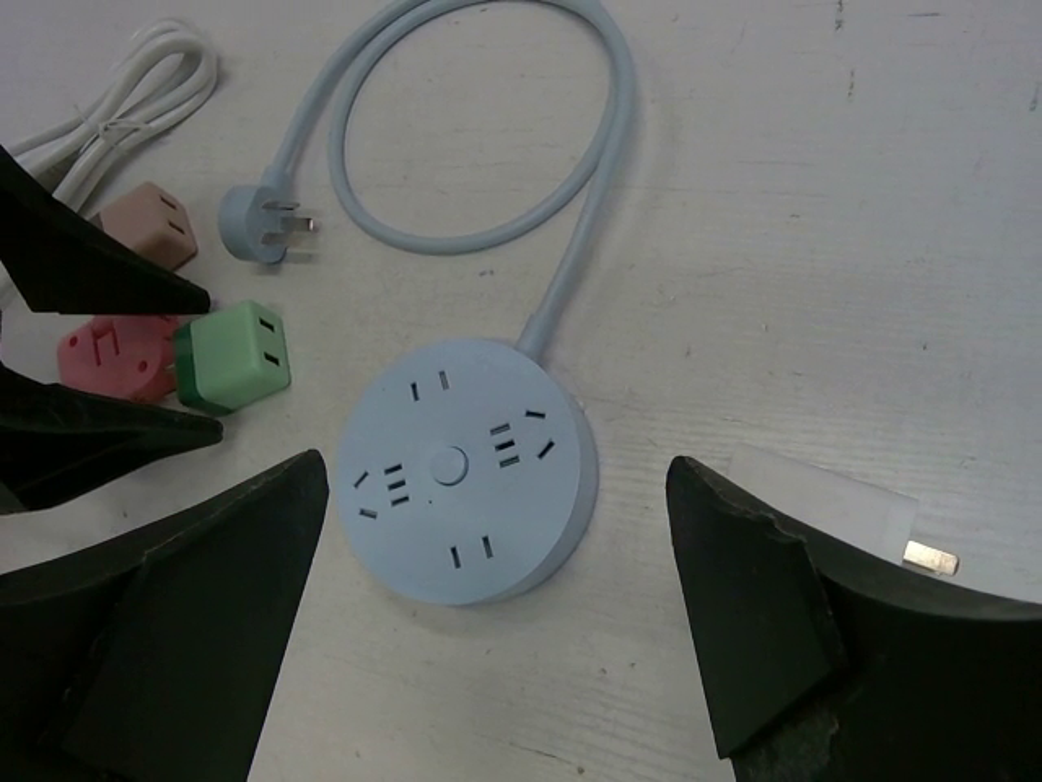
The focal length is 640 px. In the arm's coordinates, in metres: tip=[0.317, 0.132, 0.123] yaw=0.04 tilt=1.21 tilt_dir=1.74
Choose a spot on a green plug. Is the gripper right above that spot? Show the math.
Green plug: at (230, 354)
Where the gripper would land: (573, 512)
Error right in the image ≈ -0.157 m
Error up in the image ≈ 0.074 m
Image right, in the arm's axes = (cos(yaw), sin(yaw)) = (cos(0.04), sin(0.04)) = (0.999, 0.040)
Image up, in the arm's axes = (-sin(yaw), cos(yaw)) = (-0.040, 0.999)
Move = error right × image right + error up × image up = -0.157 × (0.999, 0.040) + 0.074 × (-0.040, 0.999) = (-0.160, 0.068) m
New position = tip + move = (0.317, 0.132) + (-0.160, 0.068) = (0.157, 0.200) m
Distance to move = √((-0.160)² + 0.068²) = 0.174 m
Lined up (within 0.02 m)? 0.174 ≥ 0.02, so no
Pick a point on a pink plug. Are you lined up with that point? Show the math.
Pink plug: at (118, 357)
Where the gripper would land: (573, 512)
Error right in the image ≈ -0.238 m
Error up in the image ≈ 0.086 m
Image right, in the arm's axes = (cos(yaw), sin(yaw)) = (cos(0.04), sin(0.04)) = (0.999, 0.040)
Image up, in the arm's axes = (-sin(yaw), cos(yaw)) = (-0.040, 0.999)
Move = error right × image right + error up × image up = -0.238 × (0.999, 0.040) + 0.086 × (-0.040, 0.999) = (-0.241, 0.076) m
New position = tip + move = (0.317, 0.132) + (-0.241, 0.076) = (0.076, 0.208) m
Distance to move = √((-0.241)² + 0.076²) = 0.253 m
Lined up (within 0.02 m)? 0.253 ≥ 0.02, so no
